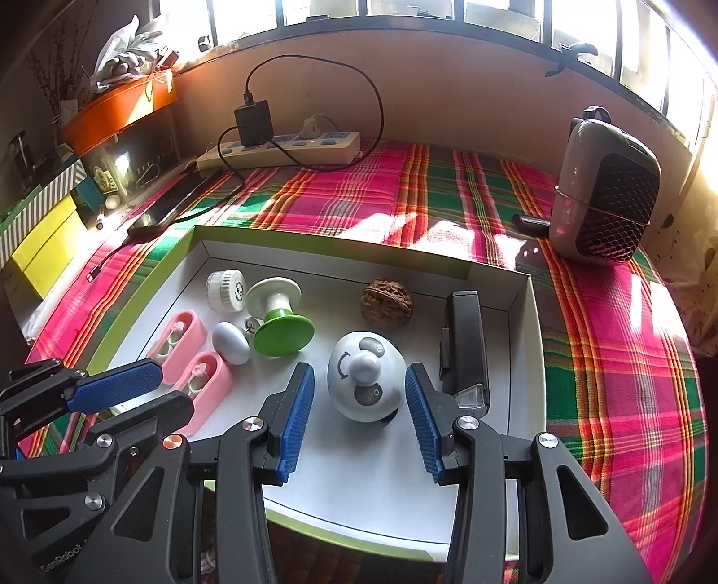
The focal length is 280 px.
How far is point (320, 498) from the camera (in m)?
0.10
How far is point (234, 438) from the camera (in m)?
0.07
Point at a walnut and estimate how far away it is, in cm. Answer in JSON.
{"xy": [385, 303], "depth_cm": 14.7}
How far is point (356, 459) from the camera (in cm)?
11.5
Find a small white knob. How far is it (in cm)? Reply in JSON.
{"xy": [365, 368], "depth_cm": 11.9}
